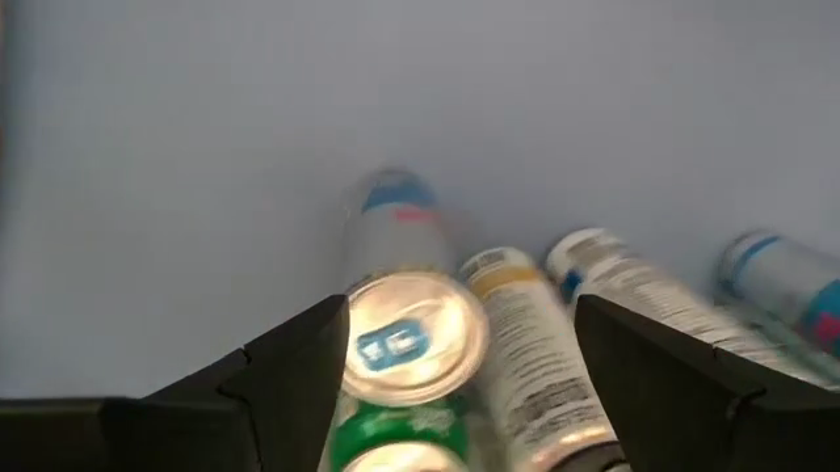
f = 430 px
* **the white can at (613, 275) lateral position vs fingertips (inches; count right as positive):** 3
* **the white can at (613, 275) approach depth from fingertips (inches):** 4
